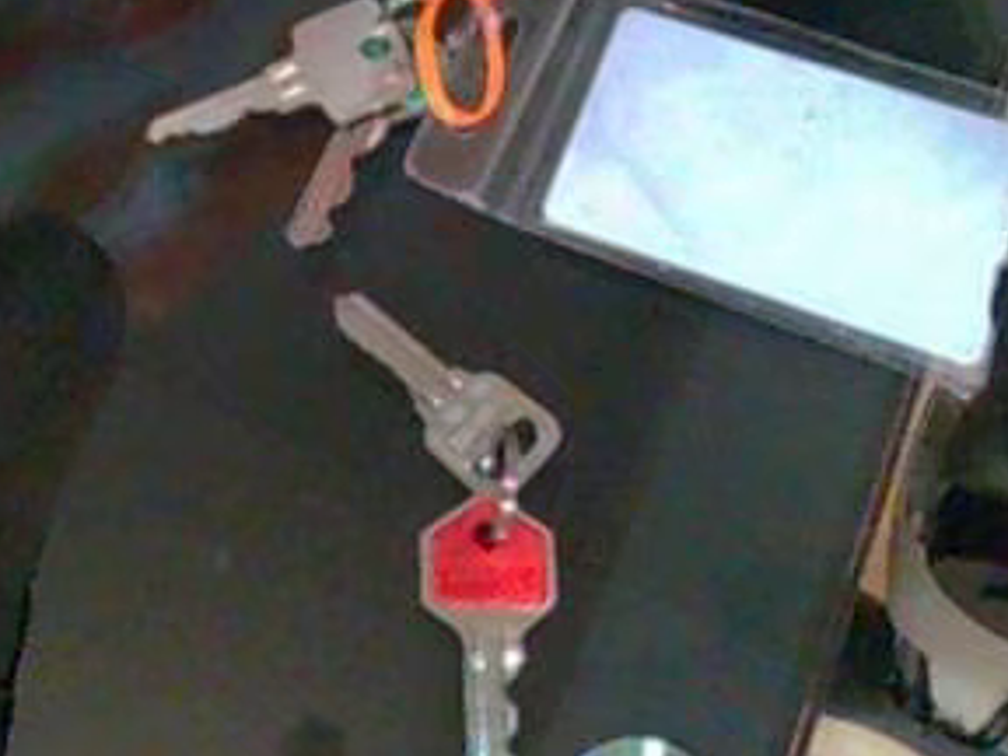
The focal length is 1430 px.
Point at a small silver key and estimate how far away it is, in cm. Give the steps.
Location: (348, 68)
Edge pixels: (153, 140), (403, 40)
Size in the image = √((403 − 153)² + (140 − 40)²) = 269 px
Real size ≈ 5.3 cm
Depth = focal length × real size / size in the image = 1430 × 5.3 / 269 = 28.2 cm
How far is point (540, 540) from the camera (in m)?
0.239
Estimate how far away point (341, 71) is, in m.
0.279
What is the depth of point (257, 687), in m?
0.237
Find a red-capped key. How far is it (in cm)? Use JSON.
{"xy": [488, 558], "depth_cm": 23.6}
